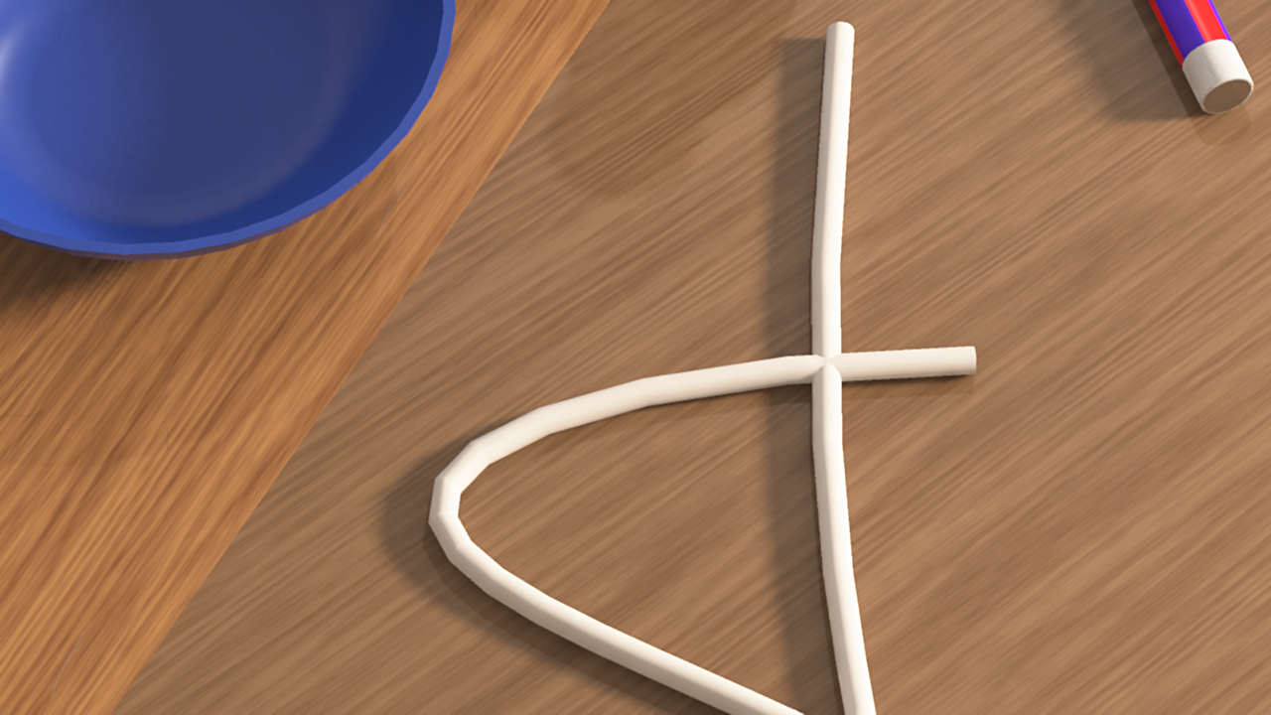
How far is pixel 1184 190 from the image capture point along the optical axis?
3.807ft

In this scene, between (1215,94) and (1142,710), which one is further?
(1215,94)

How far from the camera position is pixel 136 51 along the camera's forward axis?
1173mm

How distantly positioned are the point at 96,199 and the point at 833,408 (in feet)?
0.628

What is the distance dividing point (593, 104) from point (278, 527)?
14.7 cm

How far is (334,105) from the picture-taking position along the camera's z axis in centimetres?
116.0

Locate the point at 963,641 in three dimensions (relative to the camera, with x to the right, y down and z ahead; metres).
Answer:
(0.077, 0.067, 1.085)

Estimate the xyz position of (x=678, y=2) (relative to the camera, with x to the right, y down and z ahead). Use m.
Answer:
(0.011, -0.091, 1.191)

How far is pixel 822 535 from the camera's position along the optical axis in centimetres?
109.5

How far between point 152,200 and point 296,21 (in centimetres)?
6.6

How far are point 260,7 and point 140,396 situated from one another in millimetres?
119

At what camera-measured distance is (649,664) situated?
1.073 m

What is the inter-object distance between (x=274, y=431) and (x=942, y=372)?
16.2 cm

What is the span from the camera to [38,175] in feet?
3.773

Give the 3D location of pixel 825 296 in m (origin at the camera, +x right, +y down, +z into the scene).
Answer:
(0.047, -0.015, 1.131)

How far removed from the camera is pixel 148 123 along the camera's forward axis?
1.160m

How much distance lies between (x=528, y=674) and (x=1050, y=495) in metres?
0.134

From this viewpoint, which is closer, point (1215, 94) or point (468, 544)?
point (468, 544)

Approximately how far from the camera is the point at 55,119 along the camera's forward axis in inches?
45.68

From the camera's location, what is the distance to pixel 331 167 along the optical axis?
1140 mm
